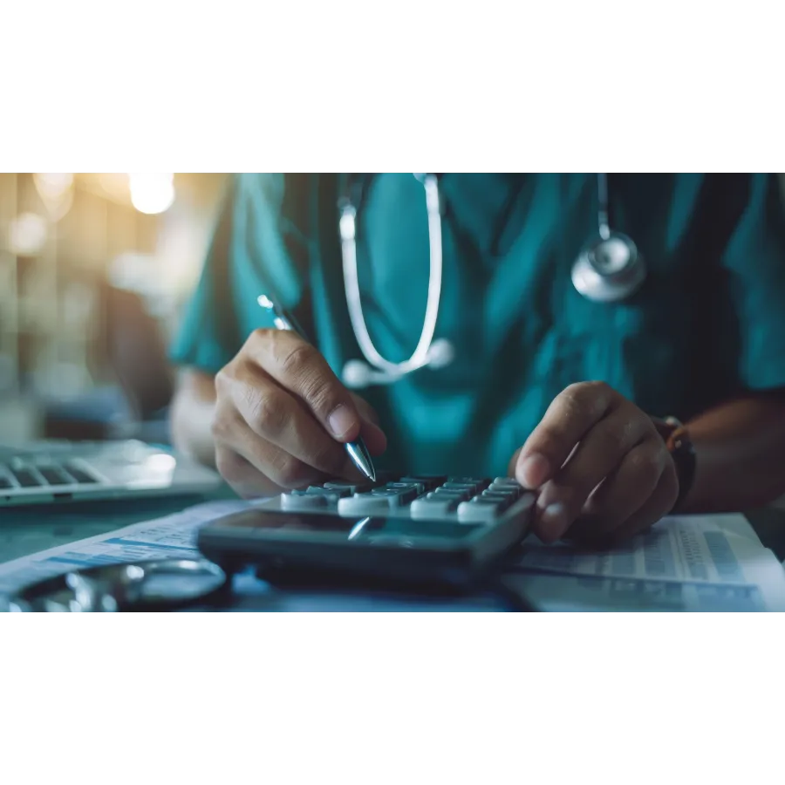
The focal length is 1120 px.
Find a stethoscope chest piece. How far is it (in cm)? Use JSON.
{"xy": [609, 269], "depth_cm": 65.7}
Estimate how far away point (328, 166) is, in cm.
63.9
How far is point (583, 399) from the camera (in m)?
0.594
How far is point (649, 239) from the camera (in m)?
0.651
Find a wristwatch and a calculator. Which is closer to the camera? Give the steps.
Wristwatch: pixel (679, 454), depth ≈ 62.5 cm
Calculator: pixel (378, 532), depth ≈ 50.2 cm
Depths: 50.2 < 62.5
Closer to the camera: calculator
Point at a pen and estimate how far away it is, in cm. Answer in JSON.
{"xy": [293, 326], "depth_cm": 63.6}
